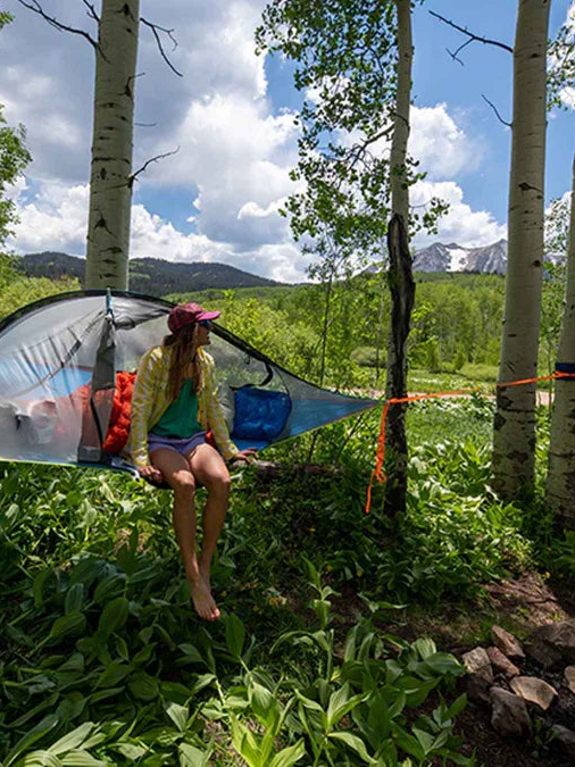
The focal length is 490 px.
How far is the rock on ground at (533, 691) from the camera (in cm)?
223.8
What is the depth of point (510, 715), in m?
2.121
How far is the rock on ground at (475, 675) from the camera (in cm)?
234.2
